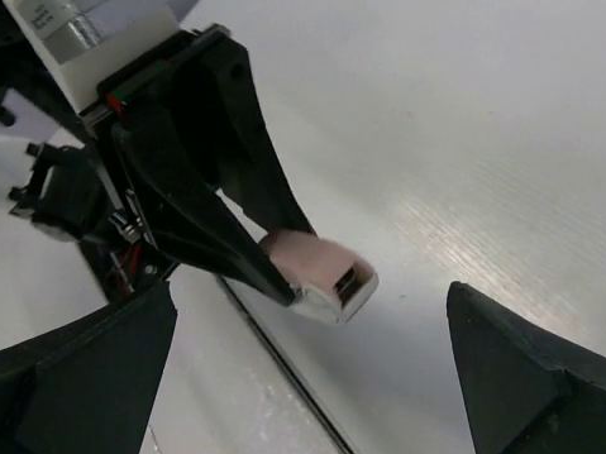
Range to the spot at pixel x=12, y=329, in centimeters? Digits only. 67.5
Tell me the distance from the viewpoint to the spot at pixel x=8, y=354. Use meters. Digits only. 0.092
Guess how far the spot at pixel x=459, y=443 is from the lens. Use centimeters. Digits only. 34.2
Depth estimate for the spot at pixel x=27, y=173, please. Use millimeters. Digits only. 484
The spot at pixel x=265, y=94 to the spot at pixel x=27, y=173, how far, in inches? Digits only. 10.2
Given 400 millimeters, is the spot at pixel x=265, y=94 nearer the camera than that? No
